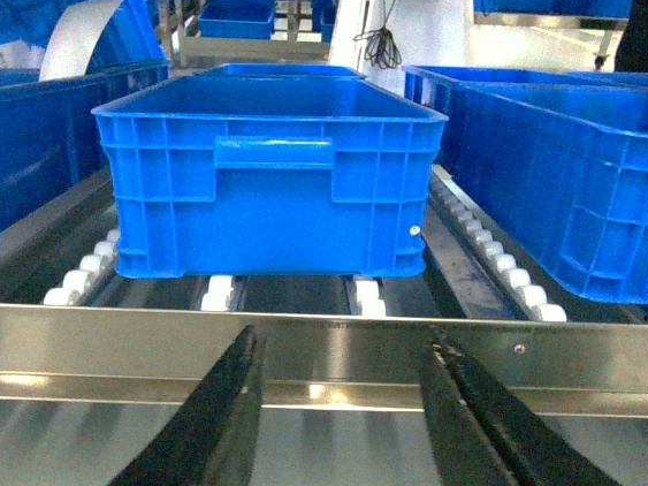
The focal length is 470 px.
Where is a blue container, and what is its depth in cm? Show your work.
Pixel: (280, 175)
Opposite edges: (113, 176), (429, 174)
Apparent size = √((429 − 113)² + (176 − 174)²) = 316 px
Physical size ≈ 29.0 cm
Distance from the camera = focal length × physical size ÷ apparent size = 470 × 29.0 ÷ 316 = 43.1 cm
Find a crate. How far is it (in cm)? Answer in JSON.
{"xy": [564, 169], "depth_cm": 46.4}
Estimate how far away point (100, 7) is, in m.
0.723
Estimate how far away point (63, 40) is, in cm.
72.9
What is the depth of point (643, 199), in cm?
40.6
